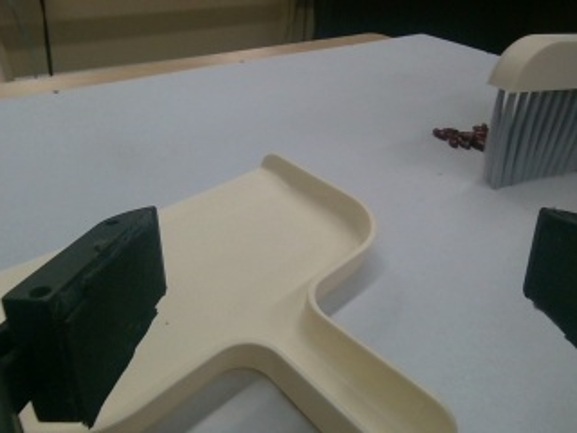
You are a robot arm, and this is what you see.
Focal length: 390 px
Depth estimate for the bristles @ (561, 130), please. 265 mm
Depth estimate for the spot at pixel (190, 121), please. 318 mm
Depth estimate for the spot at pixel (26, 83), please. 384 mm
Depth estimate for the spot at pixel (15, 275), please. 174 mm
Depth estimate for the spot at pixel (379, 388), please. 139 mm
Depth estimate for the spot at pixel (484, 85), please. 469 mm
